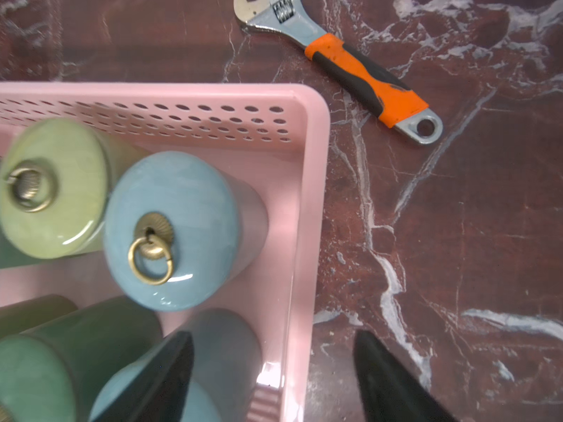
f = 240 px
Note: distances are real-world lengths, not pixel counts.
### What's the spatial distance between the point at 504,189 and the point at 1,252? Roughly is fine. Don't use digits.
three hundred fifty-seven millimetres

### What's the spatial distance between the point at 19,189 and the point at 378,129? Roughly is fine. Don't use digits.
two hundred thirty-eight millimetres

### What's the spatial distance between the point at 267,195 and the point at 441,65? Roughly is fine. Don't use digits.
one hundred sixty-eight millimetres

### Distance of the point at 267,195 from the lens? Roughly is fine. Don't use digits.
two hundred two millimetres

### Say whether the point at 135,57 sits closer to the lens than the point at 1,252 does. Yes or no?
no

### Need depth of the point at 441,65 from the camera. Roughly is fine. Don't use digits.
one hundred ninety-one millimetres

